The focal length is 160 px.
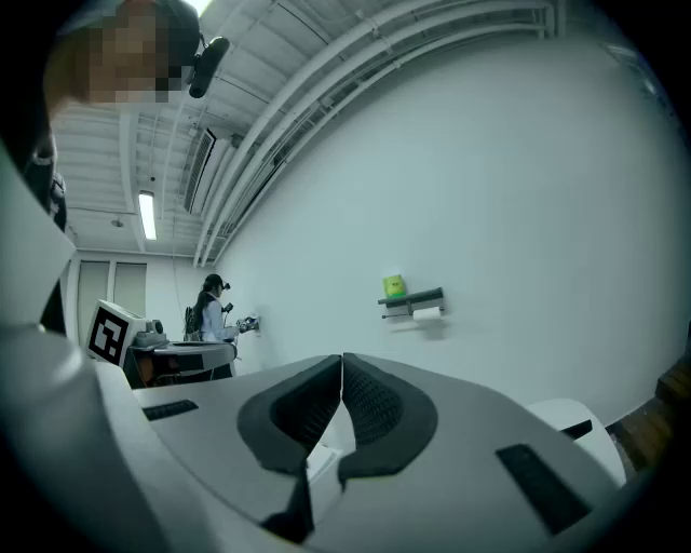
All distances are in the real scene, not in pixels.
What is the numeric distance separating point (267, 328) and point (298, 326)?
23.88 inches

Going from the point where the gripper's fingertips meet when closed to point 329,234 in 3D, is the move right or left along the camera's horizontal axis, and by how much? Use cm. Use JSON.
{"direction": "left", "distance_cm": 8.8}

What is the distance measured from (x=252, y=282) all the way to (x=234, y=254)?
39.84 inches

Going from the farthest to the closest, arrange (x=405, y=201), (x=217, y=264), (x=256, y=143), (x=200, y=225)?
(x=217, y=264)
(x=200, y=225)
(x=256, y=143)
(x=405, y=201)

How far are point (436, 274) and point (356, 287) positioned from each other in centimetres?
45.3

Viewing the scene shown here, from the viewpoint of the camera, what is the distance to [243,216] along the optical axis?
212.8 cm

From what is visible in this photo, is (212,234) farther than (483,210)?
Yes

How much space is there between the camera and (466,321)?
60.5 centimetres

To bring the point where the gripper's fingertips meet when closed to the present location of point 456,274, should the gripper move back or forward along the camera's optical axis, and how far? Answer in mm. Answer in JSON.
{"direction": "forward", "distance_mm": 541}

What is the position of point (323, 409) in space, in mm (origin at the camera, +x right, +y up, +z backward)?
(-11, -77, -77)

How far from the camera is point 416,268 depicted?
762 millimetres

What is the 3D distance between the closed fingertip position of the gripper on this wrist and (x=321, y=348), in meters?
1.155

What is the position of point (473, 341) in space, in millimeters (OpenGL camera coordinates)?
(573, -297, -577)

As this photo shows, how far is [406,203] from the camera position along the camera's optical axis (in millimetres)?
797

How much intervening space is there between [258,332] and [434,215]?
6.899 feet

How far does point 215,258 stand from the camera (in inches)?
135.45

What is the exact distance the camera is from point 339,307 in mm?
1047

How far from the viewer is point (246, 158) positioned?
4.446ft

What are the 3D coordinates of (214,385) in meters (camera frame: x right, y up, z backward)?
(-0.054, -0.046, -0.050)

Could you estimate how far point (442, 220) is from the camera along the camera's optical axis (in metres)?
0.688

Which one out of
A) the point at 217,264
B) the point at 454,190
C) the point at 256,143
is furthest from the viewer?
the point at 217,264

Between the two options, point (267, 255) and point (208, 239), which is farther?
point (208, 239)

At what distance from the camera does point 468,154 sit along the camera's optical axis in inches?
23.19

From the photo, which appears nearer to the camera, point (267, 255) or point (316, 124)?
point (316, 124)

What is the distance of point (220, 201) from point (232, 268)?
121.2 centimetres

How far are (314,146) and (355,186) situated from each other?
806mm

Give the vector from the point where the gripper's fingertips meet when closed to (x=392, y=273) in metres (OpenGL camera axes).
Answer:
(0.266, 0.056, -0.731)
